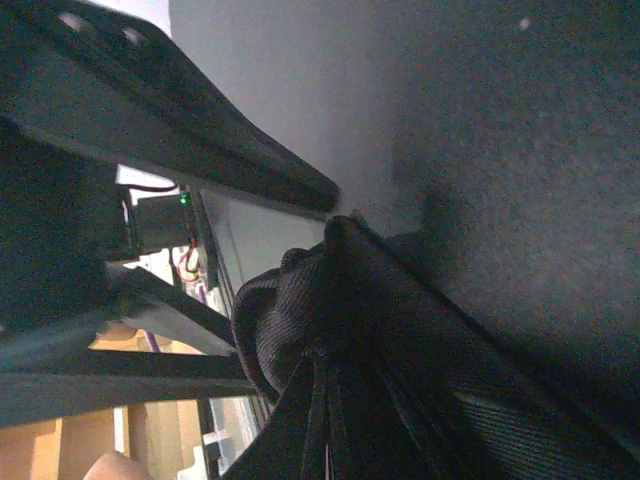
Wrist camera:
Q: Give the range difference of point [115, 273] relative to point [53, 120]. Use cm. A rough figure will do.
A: 6 centimetres.
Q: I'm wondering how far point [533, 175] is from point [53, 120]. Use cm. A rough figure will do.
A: 8 centimetres.
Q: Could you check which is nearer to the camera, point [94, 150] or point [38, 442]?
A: Point [94, 150].
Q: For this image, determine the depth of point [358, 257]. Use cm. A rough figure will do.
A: 9 centimetres.
